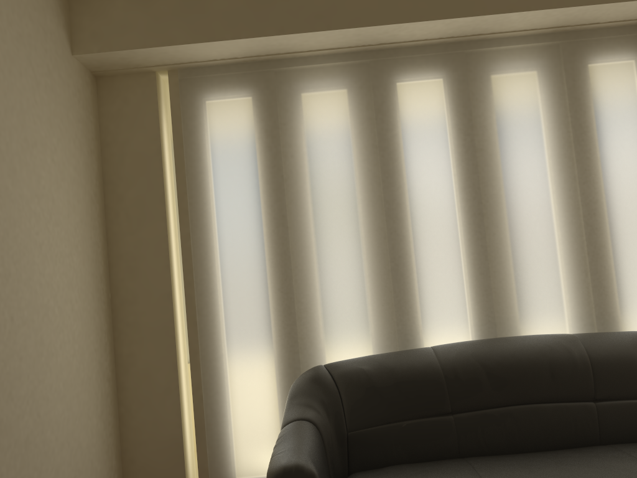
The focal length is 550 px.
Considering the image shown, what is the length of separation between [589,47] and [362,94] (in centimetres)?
132

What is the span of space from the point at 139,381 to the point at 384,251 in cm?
155

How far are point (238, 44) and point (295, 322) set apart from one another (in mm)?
1540

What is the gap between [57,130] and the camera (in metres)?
2.66

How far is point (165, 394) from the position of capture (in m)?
3.07

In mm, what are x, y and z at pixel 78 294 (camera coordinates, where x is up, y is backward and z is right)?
(-274, -2712, -1182)

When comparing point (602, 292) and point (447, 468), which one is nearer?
point (447, 468)

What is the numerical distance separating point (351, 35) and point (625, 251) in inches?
75.9

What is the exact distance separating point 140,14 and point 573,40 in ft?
7.90

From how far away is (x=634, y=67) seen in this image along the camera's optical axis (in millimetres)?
3137

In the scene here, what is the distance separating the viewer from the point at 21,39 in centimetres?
240

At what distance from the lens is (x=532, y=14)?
9.59 feet

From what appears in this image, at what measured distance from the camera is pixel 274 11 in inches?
114

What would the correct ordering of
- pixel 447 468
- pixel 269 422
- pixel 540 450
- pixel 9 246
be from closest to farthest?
pixel 9 246, pixel 447 468, pixel 540 450, pixel 269 422

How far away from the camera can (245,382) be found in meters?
3.05

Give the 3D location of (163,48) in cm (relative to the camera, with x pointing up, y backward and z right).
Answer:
(101, -292, -82)

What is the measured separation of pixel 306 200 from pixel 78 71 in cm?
141

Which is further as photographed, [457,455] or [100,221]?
[100,221]

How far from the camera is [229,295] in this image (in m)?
3.09

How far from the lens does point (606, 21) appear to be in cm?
310

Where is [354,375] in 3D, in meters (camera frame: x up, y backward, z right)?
(-0.67, -2.72, 0.18)

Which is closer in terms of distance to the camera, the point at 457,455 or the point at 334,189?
the point at 457,455

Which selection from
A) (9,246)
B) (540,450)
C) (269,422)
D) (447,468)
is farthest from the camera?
(269,422)
